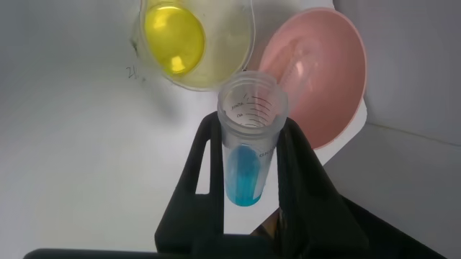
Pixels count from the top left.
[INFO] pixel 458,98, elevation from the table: 12.5 centimetres
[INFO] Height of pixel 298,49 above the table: 2.2 centimetres
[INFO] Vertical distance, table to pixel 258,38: 0.0 centimetres
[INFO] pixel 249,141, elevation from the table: 17.3 centimetres
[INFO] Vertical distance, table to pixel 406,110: 6.2 centimetres
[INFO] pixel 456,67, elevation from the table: 12.5 centimetres
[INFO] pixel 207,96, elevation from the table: 0.0 centimetres
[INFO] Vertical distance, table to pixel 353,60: 6.1 centimetres
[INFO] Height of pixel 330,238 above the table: 22.5 centimetres
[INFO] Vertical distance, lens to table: 26.3 centimetres
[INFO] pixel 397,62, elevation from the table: 6.3 centimetres
